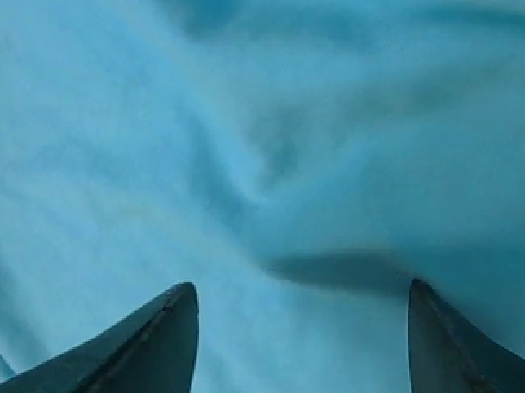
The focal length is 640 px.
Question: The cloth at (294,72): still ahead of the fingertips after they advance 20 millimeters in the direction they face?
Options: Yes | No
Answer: Yes

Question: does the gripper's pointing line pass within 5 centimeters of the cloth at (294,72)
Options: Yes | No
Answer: Yes

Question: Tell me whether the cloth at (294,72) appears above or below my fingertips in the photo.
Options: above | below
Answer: above

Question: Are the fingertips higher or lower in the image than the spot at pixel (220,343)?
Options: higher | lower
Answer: higher

